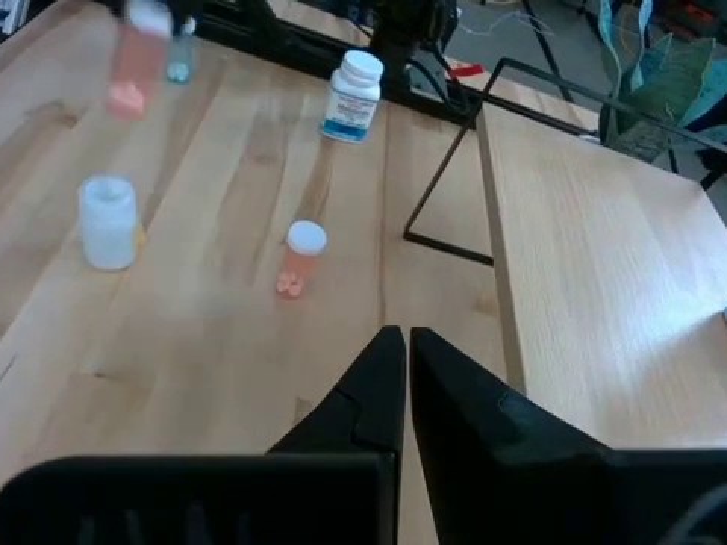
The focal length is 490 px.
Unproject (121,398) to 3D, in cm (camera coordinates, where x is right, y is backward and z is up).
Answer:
(-14.0, -28.8, -7.3)

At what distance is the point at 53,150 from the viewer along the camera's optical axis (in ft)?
1.273

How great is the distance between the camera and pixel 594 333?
0.234m

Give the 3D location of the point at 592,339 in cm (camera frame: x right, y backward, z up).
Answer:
(10.8, -23.1, -3.2)

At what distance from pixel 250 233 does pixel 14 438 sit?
205mm

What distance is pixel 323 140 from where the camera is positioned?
1.674ft

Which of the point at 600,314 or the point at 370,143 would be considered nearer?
the point at 600,314

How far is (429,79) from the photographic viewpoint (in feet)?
1.853

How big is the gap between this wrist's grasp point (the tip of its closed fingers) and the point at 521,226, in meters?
0.184

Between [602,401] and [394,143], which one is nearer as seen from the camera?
[602,401]

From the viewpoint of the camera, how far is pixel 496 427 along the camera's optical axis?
0.064 m

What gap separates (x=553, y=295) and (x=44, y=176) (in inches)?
14.34

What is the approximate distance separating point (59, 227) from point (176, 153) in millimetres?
121

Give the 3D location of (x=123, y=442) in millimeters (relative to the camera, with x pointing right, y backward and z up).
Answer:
(-132, -274, -94)

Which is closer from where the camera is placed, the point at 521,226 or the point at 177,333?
the point at 521,226

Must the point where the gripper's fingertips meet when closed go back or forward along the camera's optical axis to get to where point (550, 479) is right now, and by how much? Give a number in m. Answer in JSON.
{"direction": "back", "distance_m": 0.065}

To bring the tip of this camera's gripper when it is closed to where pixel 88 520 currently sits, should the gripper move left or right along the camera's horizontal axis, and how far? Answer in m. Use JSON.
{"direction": "left", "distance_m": 0.032}

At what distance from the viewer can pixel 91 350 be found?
0.300 metres

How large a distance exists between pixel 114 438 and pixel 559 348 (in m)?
0.238

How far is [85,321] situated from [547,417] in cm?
31.3

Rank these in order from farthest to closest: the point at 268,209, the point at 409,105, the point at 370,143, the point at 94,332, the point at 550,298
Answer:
1. the point at 409,105
2. the point at 370,143
3. the point at 268,209
4. the point at 94,332
5. the point at 550,298

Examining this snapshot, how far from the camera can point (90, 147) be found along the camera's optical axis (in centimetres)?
40.3

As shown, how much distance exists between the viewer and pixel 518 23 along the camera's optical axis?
3.442m

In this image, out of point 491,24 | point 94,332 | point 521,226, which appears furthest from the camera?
point 491,24

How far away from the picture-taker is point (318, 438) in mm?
62

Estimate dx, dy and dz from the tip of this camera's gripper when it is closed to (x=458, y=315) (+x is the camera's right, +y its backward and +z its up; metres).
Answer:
(0.067, -0.307, -0.018)

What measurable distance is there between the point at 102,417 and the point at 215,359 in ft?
0.235
